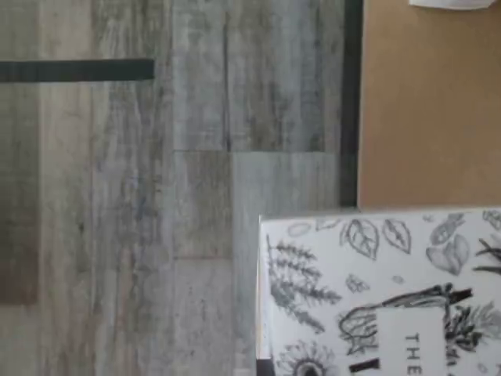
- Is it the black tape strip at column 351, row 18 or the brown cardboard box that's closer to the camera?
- the brown cardboard box
